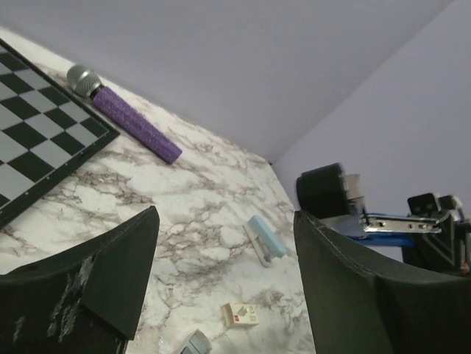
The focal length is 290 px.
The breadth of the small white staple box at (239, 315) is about 31 mm.
